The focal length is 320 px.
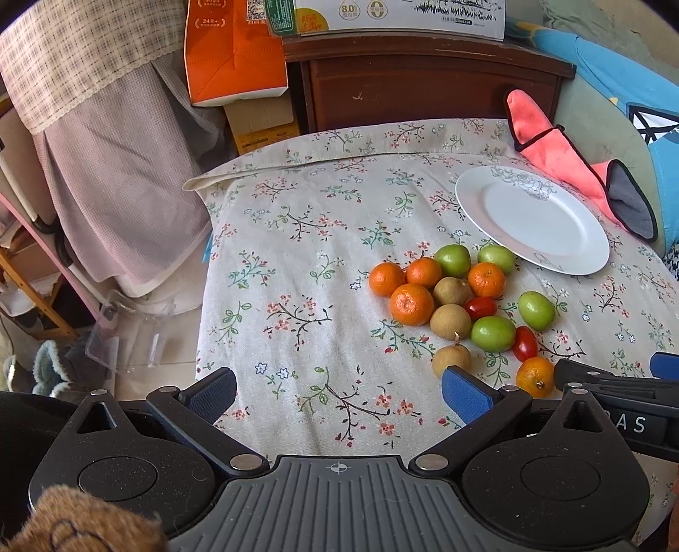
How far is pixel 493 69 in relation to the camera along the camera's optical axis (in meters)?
0.361

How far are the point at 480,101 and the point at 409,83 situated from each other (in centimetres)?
12.9

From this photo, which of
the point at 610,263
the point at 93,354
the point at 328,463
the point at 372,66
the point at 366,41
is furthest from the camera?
the point at 93,354

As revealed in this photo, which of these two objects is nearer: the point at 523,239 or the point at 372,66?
the point at 523,239

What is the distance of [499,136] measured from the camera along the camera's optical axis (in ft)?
1.409

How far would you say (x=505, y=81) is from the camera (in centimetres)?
37.9

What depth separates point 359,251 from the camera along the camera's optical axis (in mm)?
302

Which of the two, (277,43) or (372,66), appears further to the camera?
(277,43)

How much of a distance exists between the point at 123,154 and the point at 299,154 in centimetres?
30.6

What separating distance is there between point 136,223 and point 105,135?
0.180m

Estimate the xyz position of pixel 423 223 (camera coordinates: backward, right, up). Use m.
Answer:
(-0.316, 0.086, 0.072)

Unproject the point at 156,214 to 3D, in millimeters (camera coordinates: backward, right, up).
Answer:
(-499, -338, 145)

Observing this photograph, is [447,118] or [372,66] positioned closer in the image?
[372,66]

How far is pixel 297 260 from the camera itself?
301 mm

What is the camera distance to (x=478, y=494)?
4.8cm

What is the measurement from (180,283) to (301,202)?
41.8 centimetres

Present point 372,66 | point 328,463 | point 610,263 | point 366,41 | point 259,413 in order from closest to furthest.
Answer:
point 328,463
point 259,413
point 610,263
point 366,41
point 372,66

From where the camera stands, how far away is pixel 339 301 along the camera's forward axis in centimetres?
26.4

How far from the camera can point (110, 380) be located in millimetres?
559

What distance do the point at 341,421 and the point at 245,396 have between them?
7.4 cm

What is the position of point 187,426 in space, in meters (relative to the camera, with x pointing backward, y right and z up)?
(-0.072, -0.041, -0.036)

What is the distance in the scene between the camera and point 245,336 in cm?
25.1

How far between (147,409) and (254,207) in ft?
1.038
